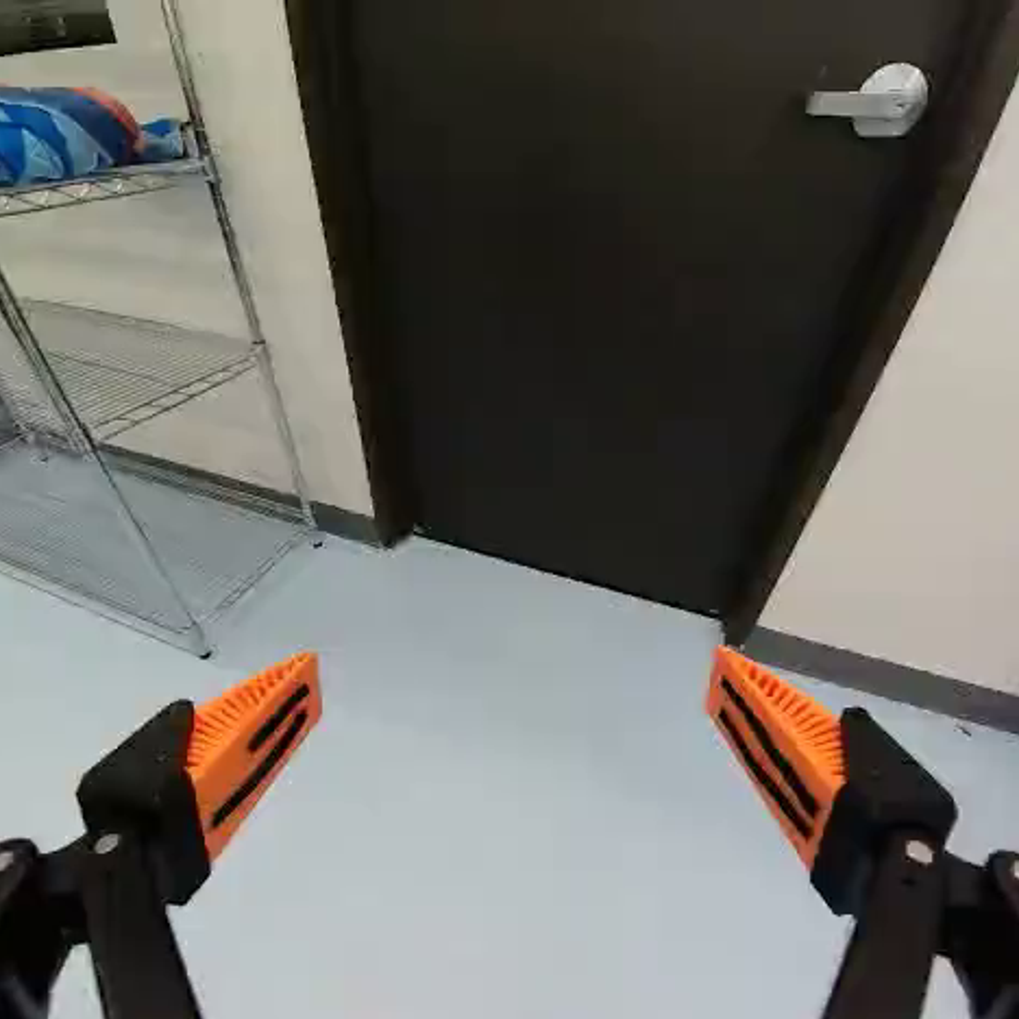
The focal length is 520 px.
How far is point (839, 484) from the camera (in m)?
0.937
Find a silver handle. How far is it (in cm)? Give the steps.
Location: (887, 107)
Edge pixels: (808, 100), (926, 100)
Span in pixels = 926 - 808 = 118 px
Physical span ≈ 14.1 cm
Depth = focal length × physical span / span in pixels = 520 × 14.1 / 118 = 62.1 cm
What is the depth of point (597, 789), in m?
0.991
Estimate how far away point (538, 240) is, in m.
0.927
